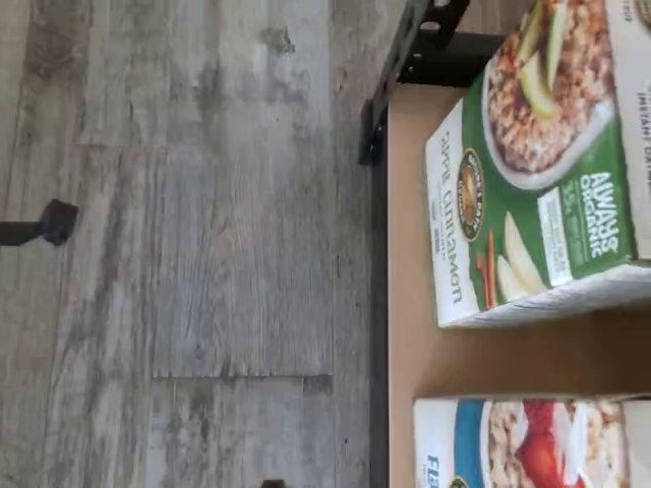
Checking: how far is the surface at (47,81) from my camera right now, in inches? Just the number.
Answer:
19.4
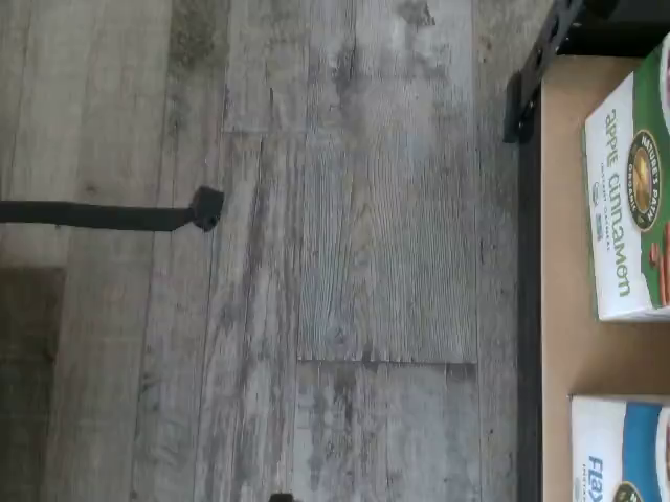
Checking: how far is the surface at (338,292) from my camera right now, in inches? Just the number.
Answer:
18.7
